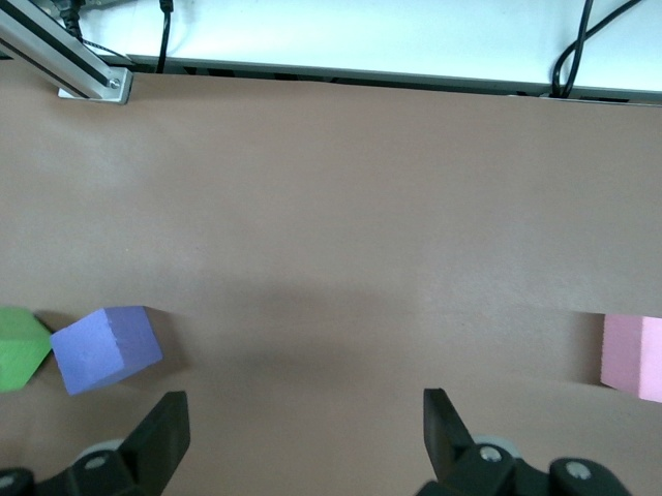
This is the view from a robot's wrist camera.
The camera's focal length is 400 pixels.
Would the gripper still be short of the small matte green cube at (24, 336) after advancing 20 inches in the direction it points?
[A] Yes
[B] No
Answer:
B
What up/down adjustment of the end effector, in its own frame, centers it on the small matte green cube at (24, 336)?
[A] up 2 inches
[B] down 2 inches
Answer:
B
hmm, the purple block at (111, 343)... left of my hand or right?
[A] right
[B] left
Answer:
B
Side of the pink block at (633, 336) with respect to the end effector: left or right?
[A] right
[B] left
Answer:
A
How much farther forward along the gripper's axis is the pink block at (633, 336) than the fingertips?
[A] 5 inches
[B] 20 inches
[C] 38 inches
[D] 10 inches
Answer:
A
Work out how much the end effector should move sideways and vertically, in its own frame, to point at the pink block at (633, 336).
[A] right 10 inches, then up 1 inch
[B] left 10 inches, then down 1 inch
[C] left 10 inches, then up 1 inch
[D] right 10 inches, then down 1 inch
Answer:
D
